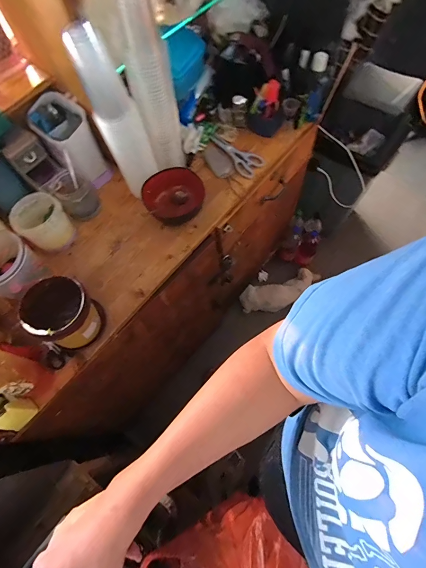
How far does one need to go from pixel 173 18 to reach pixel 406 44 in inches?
64.06

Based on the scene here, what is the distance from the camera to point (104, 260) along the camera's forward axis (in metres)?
0.79

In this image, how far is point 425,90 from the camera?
1.80 m

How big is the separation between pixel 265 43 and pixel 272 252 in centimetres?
91.7

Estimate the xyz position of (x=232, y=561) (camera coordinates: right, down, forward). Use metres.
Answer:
(0.035, 0.510, 0.573)

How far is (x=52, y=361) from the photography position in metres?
0.69

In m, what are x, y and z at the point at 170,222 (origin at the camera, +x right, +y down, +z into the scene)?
(-0.110, -0.159, 0.804)

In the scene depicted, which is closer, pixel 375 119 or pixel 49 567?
pixel 49 567

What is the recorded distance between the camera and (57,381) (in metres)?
0.67

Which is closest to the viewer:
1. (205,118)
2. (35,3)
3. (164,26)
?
(35,3)

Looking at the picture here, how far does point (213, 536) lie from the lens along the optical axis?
2.044 feet

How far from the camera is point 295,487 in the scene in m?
0.37

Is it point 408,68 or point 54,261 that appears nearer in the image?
point 54,261

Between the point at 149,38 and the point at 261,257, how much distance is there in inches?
43.79

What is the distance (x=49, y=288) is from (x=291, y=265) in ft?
4.02

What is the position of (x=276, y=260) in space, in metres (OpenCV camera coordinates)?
(0.325, -0.120, 1.603)

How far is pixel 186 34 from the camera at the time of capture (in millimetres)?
791

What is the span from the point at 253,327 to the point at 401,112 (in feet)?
3.40

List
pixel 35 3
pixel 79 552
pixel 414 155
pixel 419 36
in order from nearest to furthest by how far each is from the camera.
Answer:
pixel 79 552, pixel 35 3, pixel 419 36, pixel 414 155

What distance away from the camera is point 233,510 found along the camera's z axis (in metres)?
0.65

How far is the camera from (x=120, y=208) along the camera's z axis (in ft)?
2.80

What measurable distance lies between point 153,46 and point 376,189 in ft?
5.24

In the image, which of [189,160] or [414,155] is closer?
[189,160]
